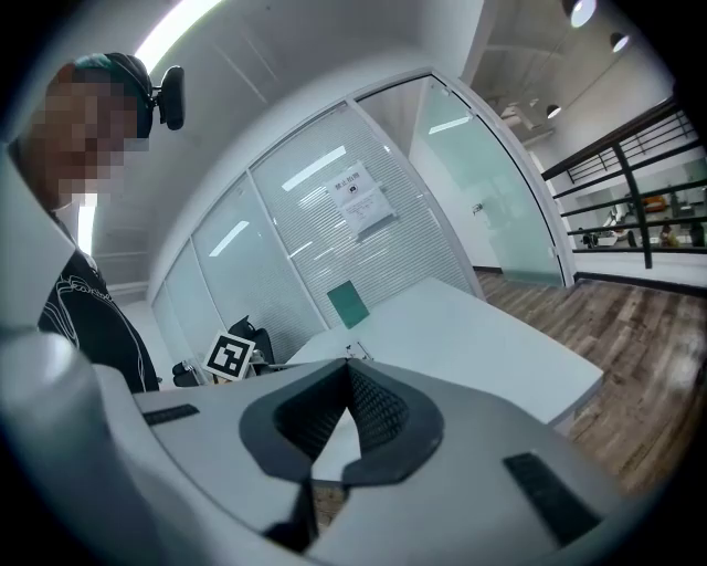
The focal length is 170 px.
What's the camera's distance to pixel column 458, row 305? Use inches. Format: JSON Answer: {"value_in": 19.5}
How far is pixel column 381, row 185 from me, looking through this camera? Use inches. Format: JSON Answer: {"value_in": 42.7}
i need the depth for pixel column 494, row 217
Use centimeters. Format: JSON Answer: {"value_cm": 146.4}
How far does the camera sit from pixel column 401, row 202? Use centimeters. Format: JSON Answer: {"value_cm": 107.6}
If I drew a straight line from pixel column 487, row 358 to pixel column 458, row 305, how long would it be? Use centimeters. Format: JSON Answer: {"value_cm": 27.7}
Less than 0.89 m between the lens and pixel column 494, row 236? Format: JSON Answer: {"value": false}
